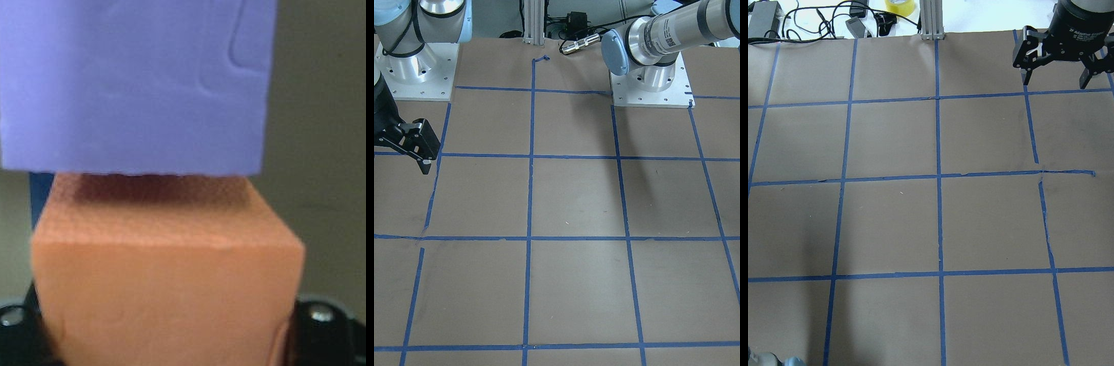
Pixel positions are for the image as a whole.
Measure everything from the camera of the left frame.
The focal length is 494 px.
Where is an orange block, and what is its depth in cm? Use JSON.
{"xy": [167, 304], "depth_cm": 10.3}
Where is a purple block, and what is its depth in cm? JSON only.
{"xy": [135, 35], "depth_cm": 9.8}
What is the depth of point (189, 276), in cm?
10.1
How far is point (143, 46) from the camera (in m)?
0.10
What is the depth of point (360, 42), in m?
0.16
